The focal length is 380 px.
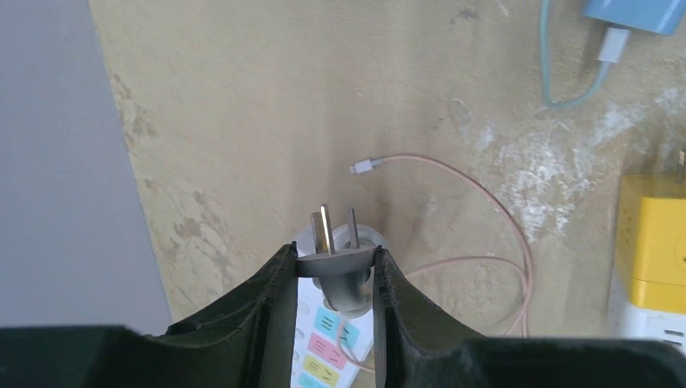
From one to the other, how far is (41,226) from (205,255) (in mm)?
159

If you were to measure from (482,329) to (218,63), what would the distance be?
12.69 inches

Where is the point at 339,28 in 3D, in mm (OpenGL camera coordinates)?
(-2, 118, -266)

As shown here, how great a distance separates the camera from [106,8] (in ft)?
1.196

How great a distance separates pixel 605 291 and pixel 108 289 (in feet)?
1.673

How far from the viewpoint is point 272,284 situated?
9.8cm

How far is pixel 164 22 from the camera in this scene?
0.338 m

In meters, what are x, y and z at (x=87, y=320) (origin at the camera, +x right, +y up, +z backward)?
(-0.296, -0.147, -0.442)

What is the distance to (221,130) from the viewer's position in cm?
35.9

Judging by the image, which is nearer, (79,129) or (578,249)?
(578,249)

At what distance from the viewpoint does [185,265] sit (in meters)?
0.479

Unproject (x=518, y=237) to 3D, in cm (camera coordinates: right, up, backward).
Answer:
(12.7, -3.2, -26.5)

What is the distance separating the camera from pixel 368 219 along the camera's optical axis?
0.320m

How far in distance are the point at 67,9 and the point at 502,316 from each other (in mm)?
482

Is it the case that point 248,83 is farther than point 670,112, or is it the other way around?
point 248,83

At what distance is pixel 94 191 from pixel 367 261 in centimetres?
40.3

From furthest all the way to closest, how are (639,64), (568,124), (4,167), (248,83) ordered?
(4,167)
(248,83)
(568,124)
(639,64)

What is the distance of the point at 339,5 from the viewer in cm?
26.0

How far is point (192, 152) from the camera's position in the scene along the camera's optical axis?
39.0 centimetres

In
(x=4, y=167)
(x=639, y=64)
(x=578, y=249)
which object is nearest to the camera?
(x=639, y=64)

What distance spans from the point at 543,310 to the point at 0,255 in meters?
0.478

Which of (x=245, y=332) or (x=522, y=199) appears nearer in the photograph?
(x=245, y=332)

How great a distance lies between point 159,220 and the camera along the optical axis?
46.6 centimetres
